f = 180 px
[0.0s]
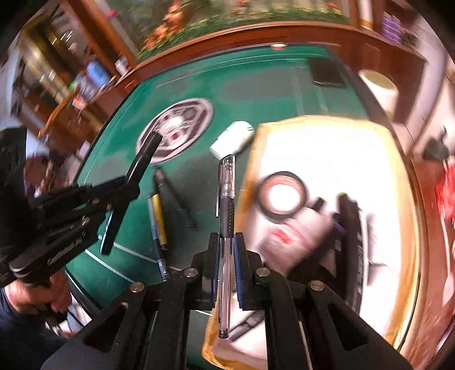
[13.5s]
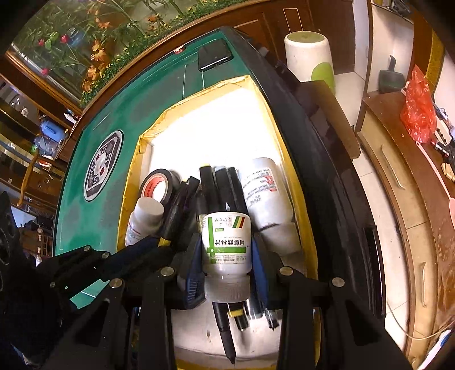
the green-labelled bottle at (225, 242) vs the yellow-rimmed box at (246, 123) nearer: the green-labelled bottle
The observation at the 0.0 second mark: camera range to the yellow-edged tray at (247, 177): 191 millimeters
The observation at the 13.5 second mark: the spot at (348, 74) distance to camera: 961 millimeters
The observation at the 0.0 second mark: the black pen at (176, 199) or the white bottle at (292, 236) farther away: the black pen
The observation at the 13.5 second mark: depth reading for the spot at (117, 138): 348 millimeters
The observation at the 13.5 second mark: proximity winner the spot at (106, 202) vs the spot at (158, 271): the spot at (158, 271)
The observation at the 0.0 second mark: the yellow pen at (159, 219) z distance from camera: 238 millimeters
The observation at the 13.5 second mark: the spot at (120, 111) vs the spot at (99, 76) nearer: the spot at (120, 111)
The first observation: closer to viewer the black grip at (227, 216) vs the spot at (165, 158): the black grip at (227, 216)
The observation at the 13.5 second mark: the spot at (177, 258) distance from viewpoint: 90 millimeters
